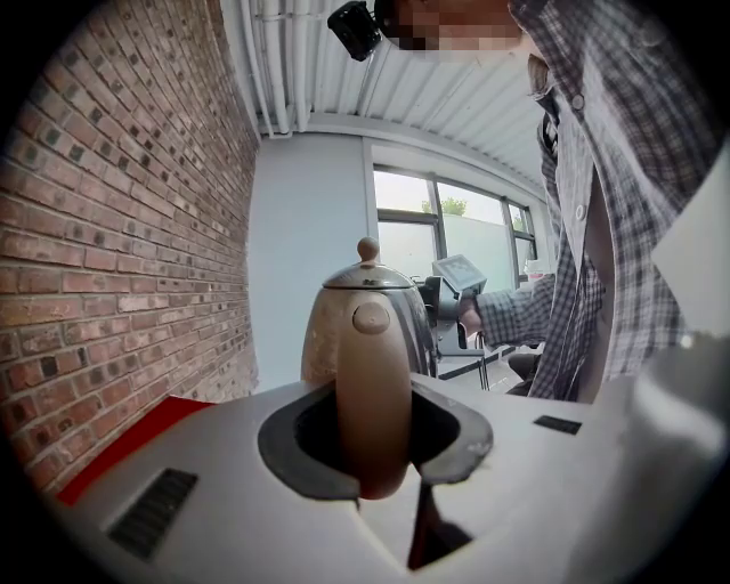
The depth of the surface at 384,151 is 160 cm.
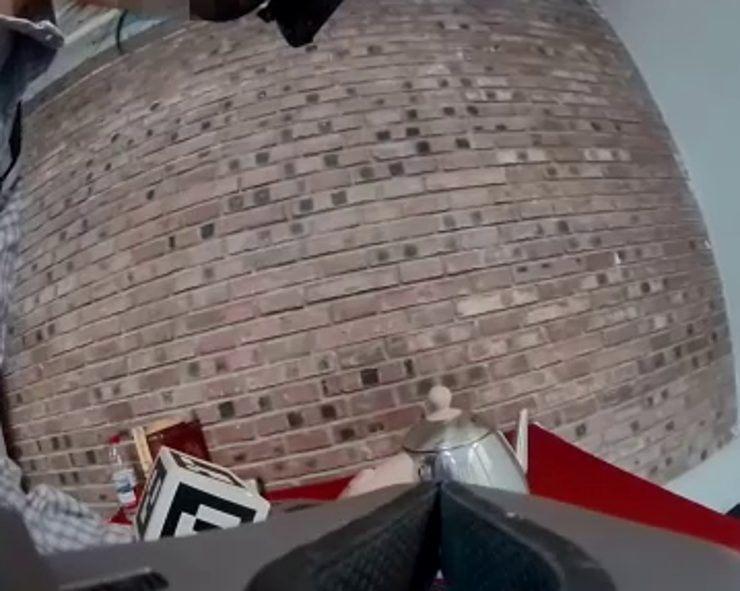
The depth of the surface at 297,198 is 82 cm.
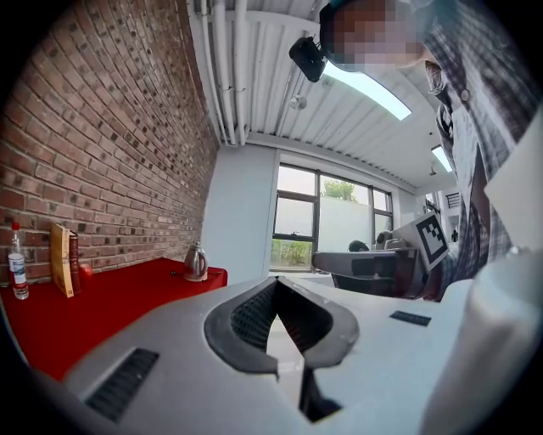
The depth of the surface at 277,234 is 236 cm.
